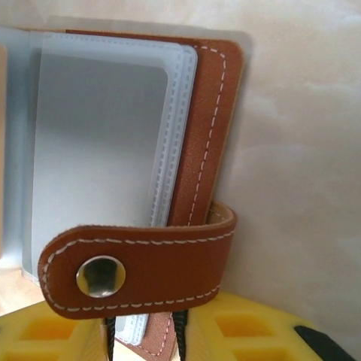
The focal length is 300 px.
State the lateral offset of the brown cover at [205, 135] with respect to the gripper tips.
0.015 metres to the right.

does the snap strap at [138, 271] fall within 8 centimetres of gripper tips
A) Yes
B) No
A

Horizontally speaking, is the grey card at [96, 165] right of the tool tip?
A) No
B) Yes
A

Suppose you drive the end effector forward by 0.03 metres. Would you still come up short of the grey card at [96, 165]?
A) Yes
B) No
B

